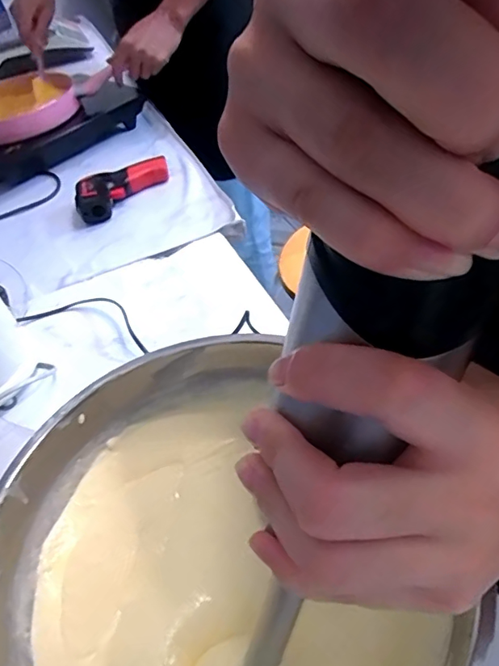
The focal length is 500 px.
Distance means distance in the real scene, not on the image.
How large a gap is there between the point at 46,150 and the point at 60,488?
2.534 feet

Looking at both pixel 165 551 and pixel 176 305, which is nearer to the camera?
pixel 165 551

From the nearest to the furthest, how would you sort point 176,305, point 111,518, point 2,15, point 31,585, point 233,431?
point 31,585 < point 111,518 < point 233,431 < point 176,305 < point 2,15

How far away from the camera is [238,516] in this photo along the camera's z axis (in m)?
0.37

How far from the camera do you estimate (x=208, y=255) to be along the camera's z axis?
707mm

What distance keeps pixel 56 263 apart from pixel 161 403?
41.5cm

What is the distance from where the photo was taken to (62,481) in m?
0.38

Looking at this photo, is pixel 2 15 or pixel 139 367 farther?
pixel 2 15

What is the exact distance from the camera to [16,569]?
33.1 centimetres

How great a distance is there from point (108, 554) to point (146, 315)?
0.34 m

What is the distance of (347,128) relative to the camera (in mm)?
104

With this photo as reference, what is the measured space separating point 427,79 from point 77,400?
35.5 centimetres

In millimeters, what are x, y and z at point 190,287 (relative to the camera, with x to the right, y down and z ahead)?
(-79, -61, 667)

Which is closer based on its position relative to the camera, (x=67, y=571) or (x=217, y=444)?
(x=67, y=571)

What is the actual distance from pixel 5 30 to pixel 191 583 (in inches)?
83.72

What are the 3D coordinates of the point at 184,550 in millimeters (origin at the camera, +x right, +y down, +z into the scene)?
(-46, 156, 355)

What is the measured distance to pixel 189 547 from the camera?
1.170ft

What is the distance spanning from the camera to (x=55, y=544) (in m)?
0.36

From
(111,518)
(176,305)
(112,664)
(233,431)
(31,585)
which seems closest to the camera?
(112,664)

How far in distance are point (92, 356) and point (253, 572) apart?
1.101 ft

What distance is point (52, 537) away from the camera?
36.6cm

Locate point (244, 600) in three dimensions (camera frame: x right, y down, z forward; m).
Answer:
(-0.003, 0.174, 0.324)

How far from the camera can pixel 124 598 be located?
1.092 feet
